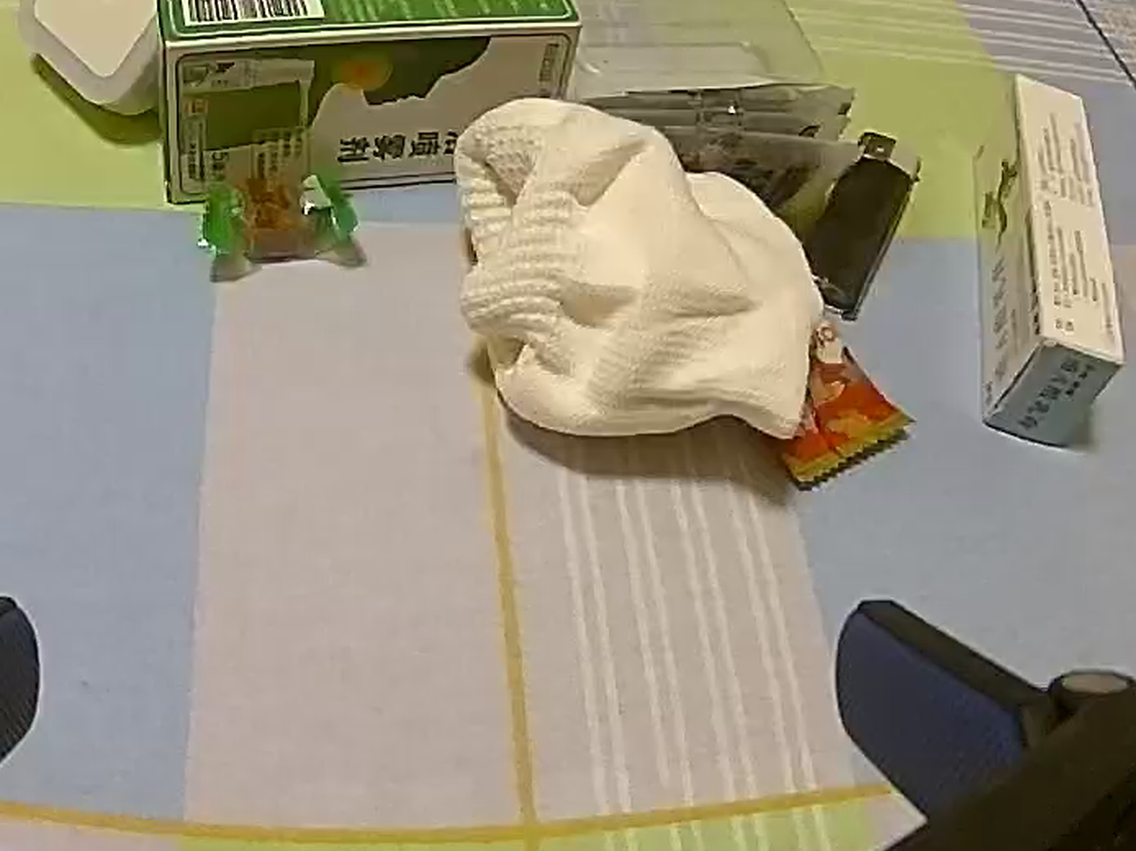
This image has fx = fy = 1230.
> Check whether the width of the white knitted cloth is under 4 cm.
No.
> Depth reading at the white knitted cloth, in centimetres? Roughly is fine. Number only.
28
